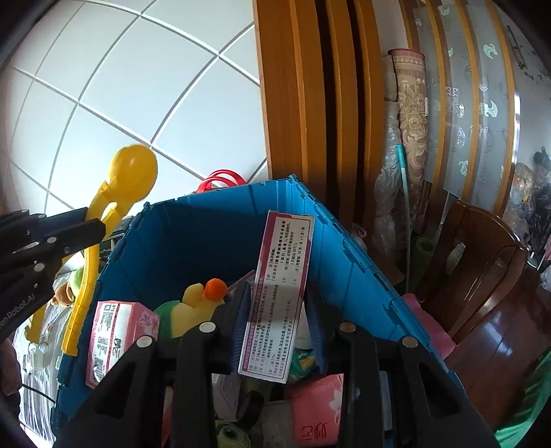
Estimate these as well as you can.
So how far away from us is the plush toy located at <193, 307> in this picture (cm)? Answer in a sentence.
The camera is separated from the plush toy located at <193, 307> by 27.7cm.
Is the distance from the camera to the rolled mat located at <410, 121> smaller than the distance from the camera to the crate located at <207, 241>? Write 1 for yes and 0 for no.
0
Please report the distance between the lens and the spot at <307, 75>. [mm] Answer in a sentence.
Seen from the camera, the spot at <307, 75> lies at a depth of 551mm.
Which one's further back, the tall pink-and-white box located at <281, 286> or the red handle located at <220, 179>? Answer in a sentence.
Depth comparison of the tall pink-and-white box located at <281, 286> and the red handle located at <220, 179>: the farther is the red handle.
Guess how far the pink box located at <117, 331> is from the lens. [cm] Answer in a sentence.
The distance from the camera to the pink box located at <117, 331> is 16.1cm.
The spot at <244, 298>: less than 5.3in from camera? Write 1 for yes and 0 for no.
1
